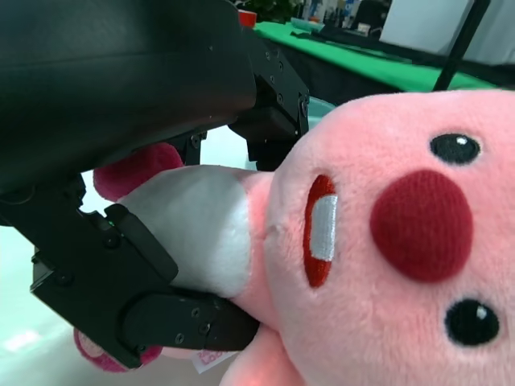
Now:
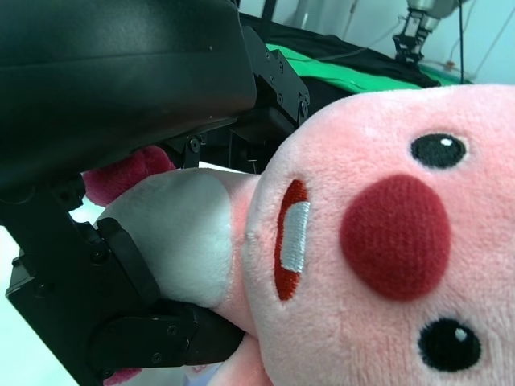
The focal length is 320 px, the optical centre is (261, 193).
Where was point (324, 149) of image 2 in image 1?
moved
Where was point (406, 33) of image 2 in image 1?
out of view
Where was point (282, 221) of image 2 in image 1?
moved
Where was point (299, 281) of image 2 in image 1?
moved
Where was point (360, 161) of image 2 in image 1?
moved
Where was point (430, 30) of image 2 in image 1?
out of view
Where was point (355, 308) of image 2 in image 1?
moved
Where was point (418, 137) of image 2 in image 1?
moved
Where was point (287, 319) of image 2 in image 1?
moved
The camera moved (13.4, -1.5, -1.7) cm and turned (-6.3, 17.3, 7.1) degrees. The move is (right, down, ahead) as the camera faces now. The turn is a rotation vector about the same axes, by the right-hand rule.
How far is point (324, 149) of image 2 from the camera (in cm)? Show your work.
Match in image 1: it moved, so can't triangulate
Estimated depth ≈ 7.9 cm
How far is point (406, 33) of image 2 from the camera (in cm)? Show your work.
Match in image 1: out of view, so can't triangulate
Estimated depth ≈ 103.2 cm
